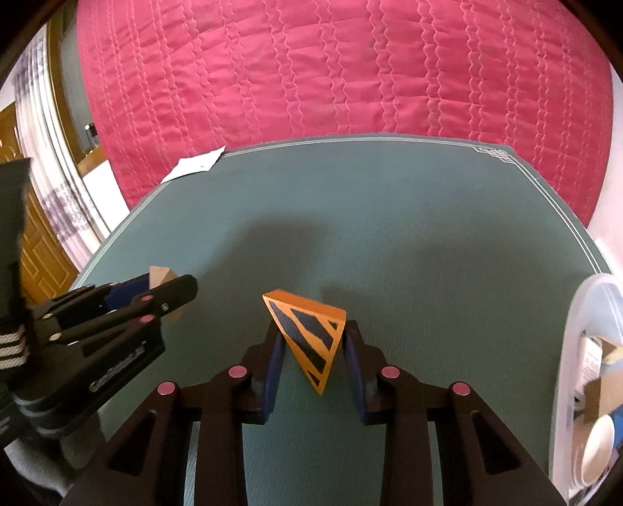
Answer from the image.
1. Which is farther out, pixel <197, 317> or pixel <252, 452>? Format: JSON
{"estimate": "pixel <197, 317>"}
2. Pixel <489, 319> vs pixel <339, 313>, which is nearer the lens? Format: JSON
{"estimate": "pixel <339, 313>"}
3. Let me know whether pixel <424, 380> is farther from the camera than 5 centimetres. Format: JSON
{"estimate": true}
4. Answer this for the image: pixel <410, 355> closer to the camera than pixel <365, 141>? Format: JSON
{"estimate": true}
5. How far is pixel <424, 380> away from pixel <252, 452>? Give it in cm. Format: JSON
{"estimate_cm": 10.0}
6. how far is it pixel <339, 313> to pixel <197, 317>
Give it in cm. Format: JSON
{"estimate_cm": 12.7}
